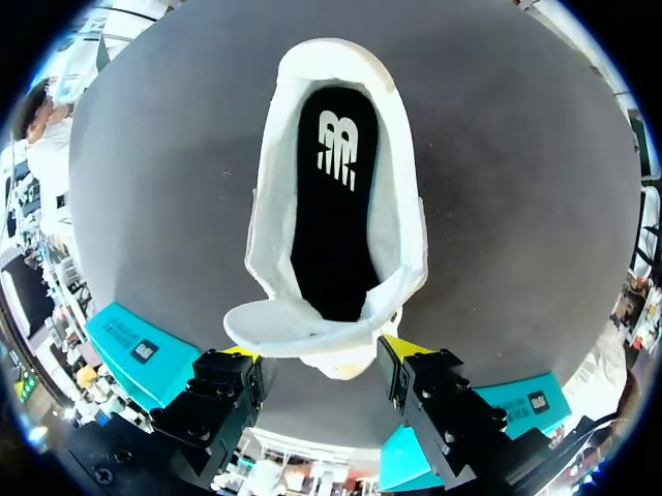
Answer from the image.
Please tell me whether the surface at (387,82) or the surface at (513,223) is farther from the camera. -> the surface at (513,223)
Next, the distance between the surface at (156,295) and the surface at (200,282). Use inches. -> about 5.7 inches
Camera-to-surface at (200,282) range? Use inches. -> about 10.5 inches
